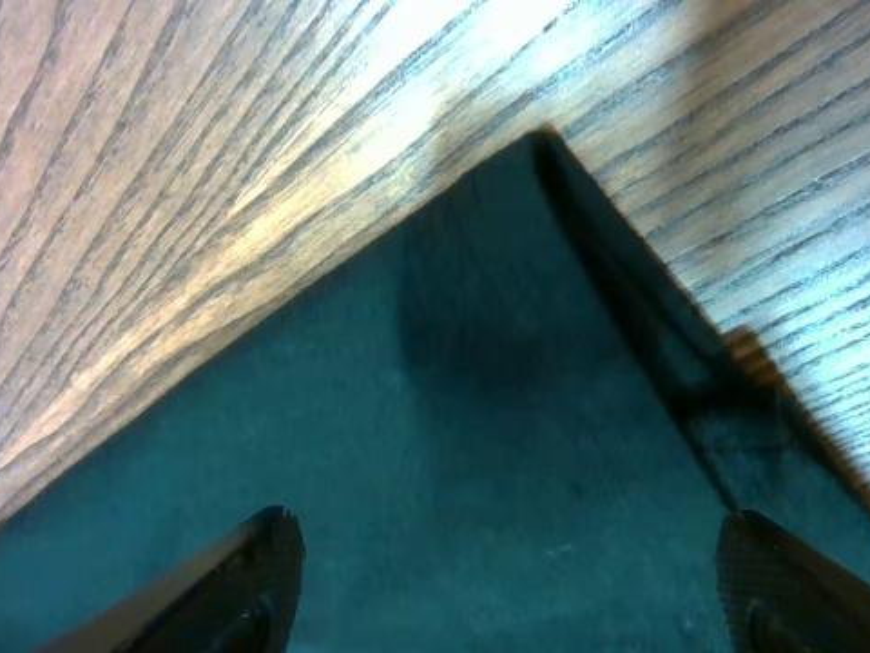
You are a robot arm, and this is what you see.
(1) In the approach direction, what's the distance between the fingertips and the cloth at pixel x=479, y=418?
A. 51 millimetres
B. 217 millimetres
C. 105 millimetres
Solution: A.
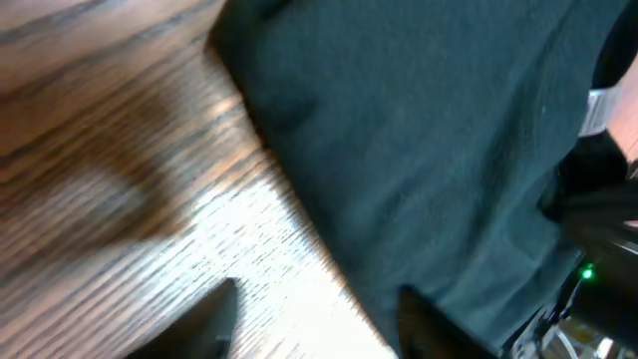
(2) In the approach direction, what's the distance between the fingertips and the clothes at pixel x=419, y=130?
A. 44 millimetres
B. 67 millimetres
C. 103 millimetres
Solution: B.
